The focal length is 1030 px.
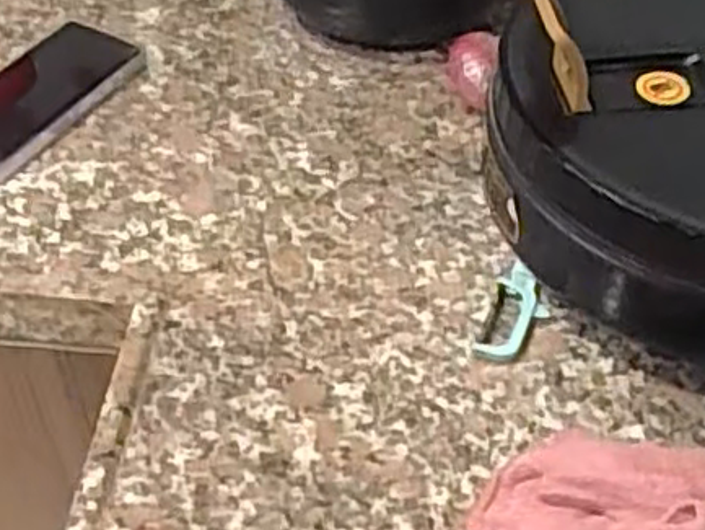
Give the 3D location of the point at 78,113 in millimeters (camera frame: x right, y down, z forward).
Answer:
(-196, -109, 740)

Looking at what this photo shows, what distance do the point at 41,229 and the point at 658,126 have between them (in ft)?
1.281

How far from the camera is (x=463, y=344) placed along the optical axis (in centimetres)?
61.3

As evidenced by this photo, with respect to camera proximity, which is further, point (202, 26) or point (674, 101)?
point (202, 26)

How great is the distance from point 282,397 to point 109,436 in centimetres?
9.6

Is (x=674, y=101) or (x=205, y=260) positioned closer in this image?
(x=674, y=101)

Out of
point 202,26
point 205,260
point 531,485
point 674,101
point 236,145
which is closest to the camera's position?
point 531,485

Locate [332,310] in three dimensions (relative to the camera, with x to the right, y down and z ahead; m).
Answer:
(-0.012, 0.028, 0.628)

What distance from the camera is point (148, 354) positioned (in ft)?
1.975

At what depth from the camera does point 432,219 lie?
2.259 ft

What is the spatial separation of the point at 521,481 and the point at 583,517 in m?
0.036

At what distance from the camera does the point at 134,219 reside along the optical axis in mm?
681

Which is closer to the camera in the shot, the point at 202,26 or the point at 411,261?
the point at 411,261

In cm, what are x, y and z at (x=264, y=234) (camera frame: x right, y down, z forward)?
(-5.7, -2.0, 67.1)

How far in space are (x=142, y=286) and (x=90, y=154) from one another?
135 millimetres

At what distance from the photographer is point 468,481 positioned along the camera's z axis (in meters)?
0.550

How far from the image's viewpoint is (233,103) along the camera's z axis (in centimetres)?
76.6

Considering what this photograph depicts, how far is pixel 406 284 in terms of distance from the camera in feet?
2.125

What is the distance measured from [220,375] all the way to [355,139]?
23.1 centimetres

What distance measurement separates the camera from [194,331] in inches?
24.12

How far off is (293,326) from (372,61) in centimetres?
27.9

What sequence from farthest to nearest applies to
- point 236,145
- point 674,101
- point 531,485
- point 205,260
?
point 236,145, point 205,260, point 674,101, point 531,485

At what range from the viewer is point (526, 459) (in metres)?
0.539
